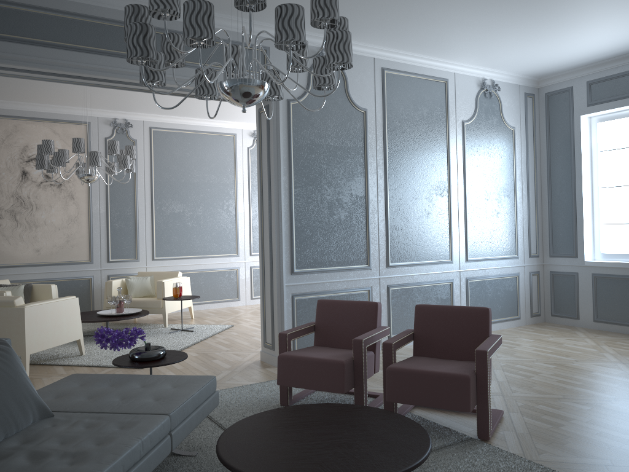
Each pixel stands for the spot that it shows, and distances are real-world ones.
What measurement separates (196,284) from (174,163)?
1.76 m

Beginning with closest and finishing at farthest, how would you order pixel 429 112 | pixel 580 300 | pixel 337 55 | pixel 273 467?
pixel 273 467 < pixel 337 55 < pixel 429 112 < pixel 580 300

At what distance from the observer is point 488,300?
570 centimetres

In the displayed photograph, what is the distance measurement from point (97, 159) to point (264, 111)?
328 centimetres

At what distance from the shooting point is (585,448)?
2656 millimetres

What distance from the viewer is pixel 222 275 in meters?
8.02

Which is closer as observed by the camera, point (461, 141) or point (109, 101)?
point (461, 141)

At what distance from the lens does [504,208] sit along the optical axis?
586 cm

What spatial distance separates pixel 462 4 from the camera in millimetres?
4034

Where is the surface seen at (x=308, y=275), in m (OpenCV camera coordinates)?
(-0.05, 0.41, 4.55)

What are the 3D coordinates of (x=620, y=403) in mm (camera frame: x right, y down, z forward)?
(1866, 1078, 3319)

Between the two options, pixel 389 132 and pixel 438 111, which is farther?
pixel 438 111

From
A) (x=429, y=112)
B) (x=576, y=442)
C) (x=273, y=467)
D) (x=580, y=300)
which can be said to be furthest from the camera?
(x=580, y=300)

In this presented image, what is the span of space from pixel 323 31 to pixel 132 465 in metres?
3.64

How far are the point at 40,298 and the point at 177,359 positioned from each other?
13.0 feet

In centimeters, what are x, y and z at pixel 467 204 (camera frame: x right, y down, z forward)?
(156, -22, 555)

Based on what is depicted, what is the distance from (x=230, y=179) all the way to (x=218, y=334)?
292 cm

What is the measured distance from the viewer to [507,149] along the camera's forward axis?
5899mm

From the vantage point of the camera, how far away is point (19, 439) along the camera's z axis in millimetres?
1964

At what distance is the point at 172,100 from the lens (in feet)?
22.0

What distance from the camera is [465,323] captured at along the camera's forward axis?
319 centimetres

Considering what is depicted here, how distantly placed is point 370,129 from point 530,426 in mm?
2849

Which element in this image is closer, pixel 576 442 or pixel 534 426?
pixel 576 442
